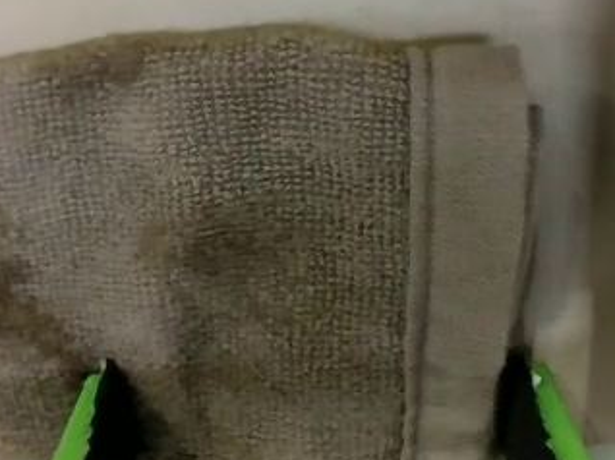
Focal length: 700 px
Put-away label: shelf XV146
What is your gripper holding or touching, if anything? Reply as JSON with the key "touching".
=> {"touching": "brownish-grey towel"}
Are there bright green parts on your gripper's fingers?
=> Yes, bright green.
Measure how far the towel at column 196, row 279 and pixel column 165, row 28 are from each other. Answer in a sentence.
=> The actual distance between the towel at column 196, row 279 and pixel column 165, row 28 is close to 4.7 centimetres.
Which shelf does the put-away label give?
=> The label gives shelf XV146.
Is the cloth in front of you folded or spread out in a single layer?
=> The cloth looks folded, with layers showing at its right edge.
